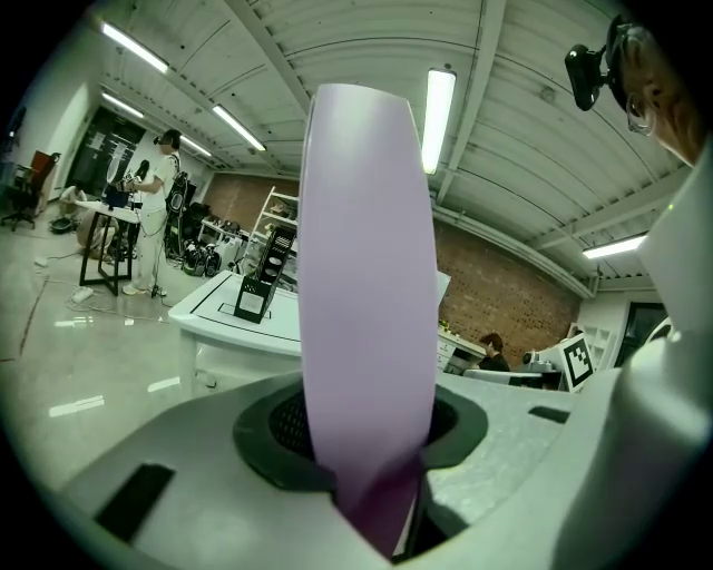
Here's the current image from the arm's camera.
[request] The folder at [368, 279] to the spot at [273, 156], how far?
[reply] From the folder at [368, 279] to the spot at [273, 156] it is 5.24m.
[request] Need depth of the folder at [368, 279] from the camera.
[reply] The z-distance from the camera to the folder at [368, 279] is 0.06m.
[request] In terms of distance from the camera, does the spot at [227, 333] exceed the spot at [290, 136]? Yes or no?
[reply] no
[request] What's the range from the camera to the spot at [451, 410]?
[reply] The z-distance from the camera to the spot at [451, 410] is 0.06m.
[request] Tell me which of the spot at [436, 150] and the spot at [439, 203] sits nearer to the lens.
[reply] From the camera's viewpoint, the closer of the spot at [436, 150] and the spot at [439, 203] is the spot at [436, 150].
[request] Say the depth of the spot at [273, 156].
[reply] The depth at the spot at [273, 156] is 3.47m.
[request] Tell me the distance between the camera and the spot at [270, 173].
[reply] In camera coordinates, the spot at [270, 173] has a depth of 3.96m.
